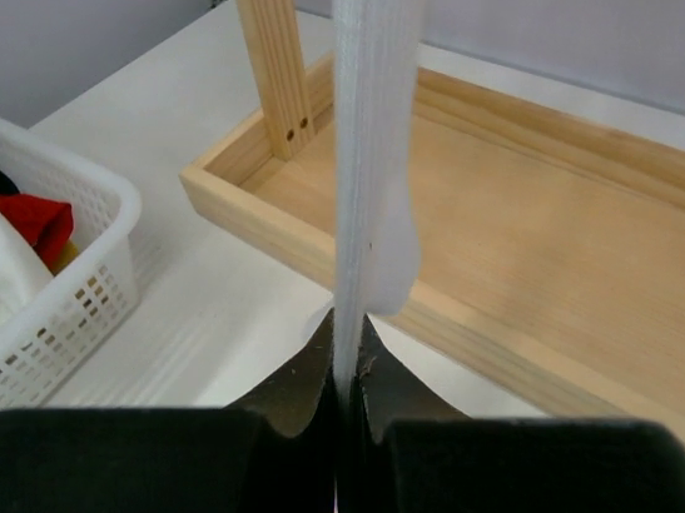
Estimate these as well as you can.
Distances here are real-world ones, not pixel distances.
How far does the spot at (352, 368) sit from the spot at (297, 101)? 15.6 inches
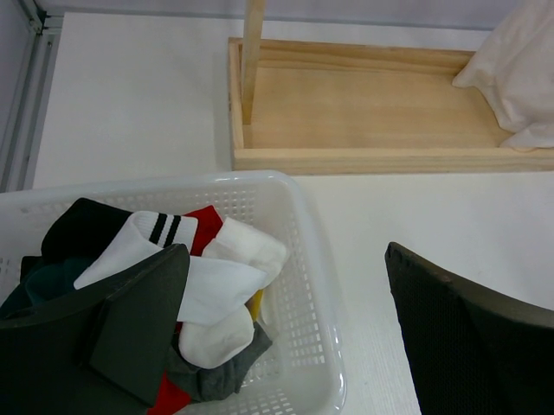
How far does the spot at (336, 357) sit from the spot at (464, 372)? 10.1 inches
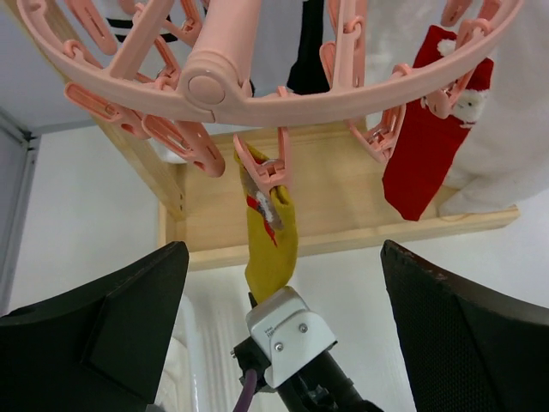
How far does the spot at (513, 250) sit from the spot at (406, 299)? 21.4 inches
